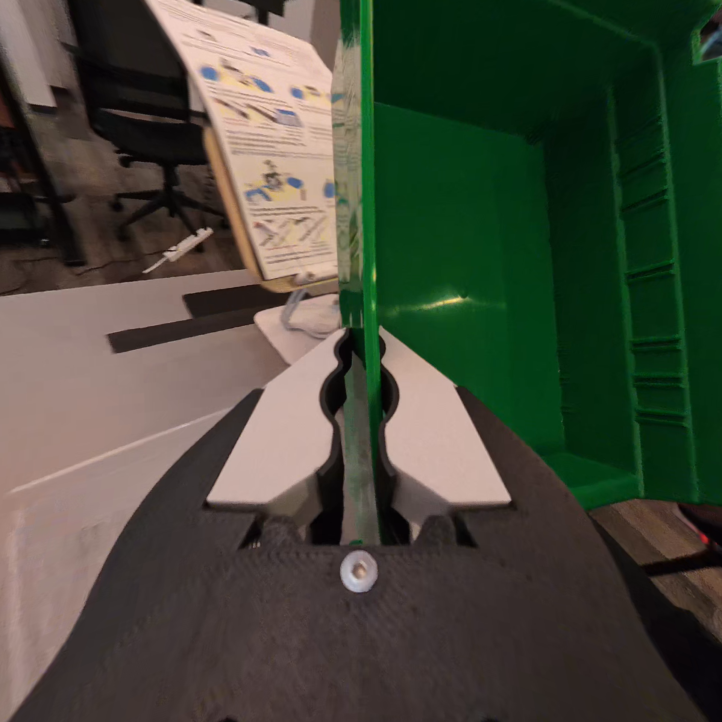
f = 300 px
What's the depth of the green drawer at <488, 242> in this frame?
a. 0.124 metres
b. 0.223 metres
b. 0.223 metres
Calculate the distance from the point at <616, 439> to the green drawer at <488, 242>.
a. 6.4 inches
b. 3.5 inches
a. 6.4 inches
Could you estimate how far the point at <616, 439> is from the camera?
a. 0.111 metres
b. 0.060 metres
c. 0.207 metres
c. 0.207 metres
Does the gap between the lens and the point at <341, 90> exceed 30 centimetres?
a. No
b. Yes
a. No
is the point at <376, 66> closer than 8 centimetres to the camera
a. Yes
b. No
b. No
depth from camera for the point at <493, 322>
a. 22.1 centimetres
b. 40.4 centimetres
a. 22.1 centimetres
